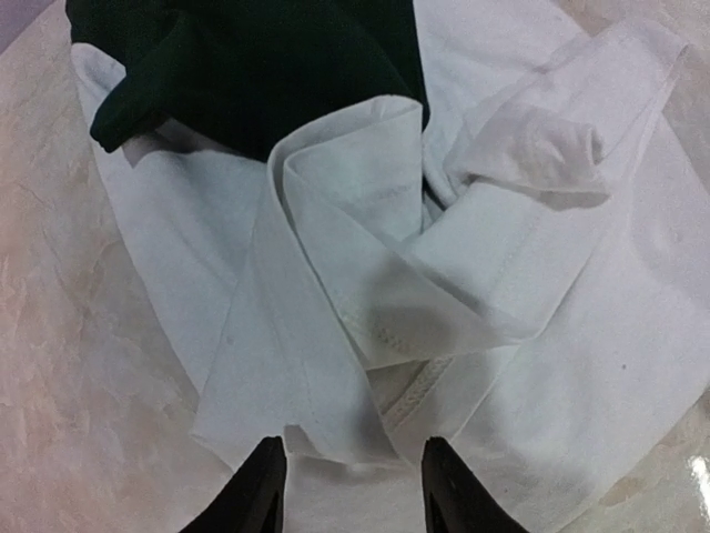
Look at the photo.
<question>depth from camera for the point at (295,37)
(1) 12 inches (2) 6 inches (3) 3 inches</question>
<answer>(2)</answer>
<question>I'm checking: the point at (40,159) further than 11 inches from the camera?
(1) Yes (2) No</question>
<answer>(2)</answer>
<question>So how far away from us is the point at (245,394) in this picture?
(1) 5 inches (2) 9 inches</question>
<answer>(1)</answer>
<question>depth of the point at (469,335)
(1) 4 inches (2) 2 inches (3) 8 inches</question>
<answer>(1)</answer>
